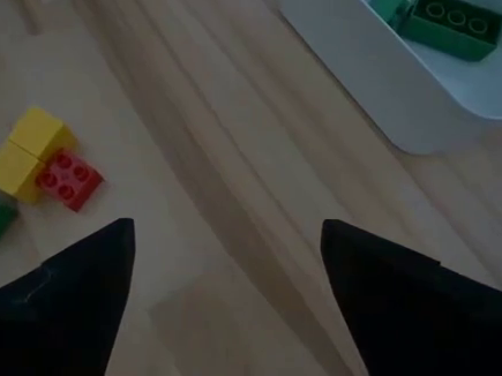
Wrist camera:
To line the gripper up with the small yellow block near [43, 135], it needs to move 0.117 m to the left.
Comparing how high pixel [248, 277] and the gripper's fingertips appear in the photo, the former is lower.
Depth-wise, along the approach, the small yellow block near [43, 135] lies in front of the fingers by 0.155 m.
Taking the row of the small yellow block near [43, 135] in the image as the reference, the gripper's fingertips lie below it.
